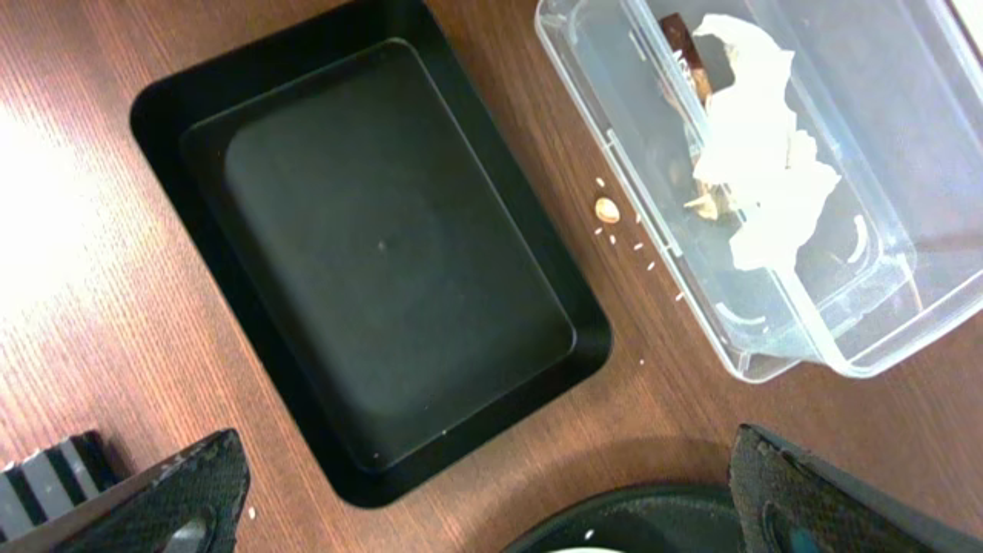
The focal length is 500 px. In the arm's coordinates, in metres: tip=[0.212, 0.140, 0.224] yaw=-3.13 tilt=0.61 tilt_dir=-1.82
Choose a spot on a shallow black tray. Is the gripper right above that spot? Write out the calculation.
Shallow black tray: at (407, 292)
Going straight down, the gripper lands at: (426, 374)
Gap right in the picture: about -0.013 m
Gap up in the picture: about 0.053 m
Picture right, in the arm's axes = (cos(yaw), sin(yaw)) = (cos(-3.13), sin(-3.13)) = (-1.000, -0.012)
Picture up, in the arm's axes = (-sin(yaw), cos(yaw)) = (0.012, -1.000)
Move = gap right * picture right + gap up * picture up = -0.013 * (-1.000, -0.012) + 0.053 * (0.012, -1.000) = (0.014, -0.053) m
New position = tip + move = (0.212, 0.140) + (0.014, -0.053) = (0.226, 0.087) m
Distance to move = sqrt(0.014^2 + (-0.053)^2) = 0.055 m
Lined up (within 0.02 m)? 0.055 >= 0.02, so no
